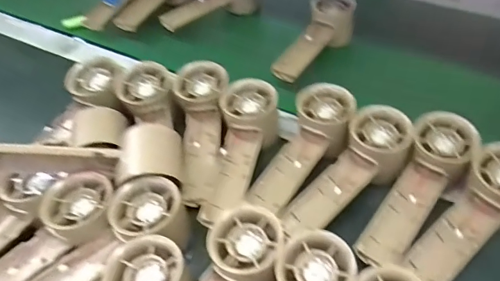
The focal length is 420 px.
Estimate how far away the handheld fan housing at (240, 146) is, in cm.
40.2
